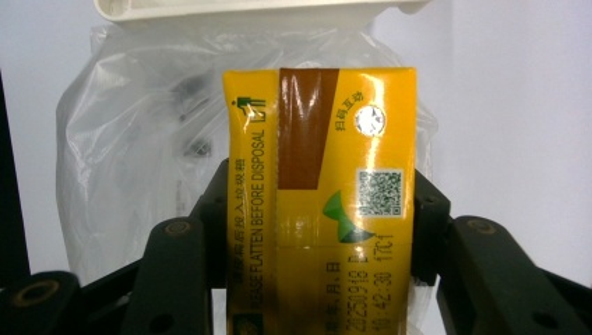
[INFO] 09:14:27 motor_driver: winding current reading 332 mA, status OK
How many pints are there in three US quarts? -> There are six US pints in three US quarts.
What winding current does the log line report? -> The log line reports a winding current of 332 mA.
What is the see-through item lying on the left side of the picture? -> It is a clear plastic bag.
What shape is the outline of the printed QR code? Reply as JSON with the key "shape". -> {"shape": "square"}
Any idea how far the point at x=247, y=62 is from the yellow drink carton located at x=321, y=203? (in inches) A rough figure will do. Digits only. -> 6
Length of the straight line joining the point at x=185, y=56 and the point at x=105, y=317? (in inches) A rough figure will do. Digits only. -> 6
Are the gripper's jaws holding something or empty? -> Holding something
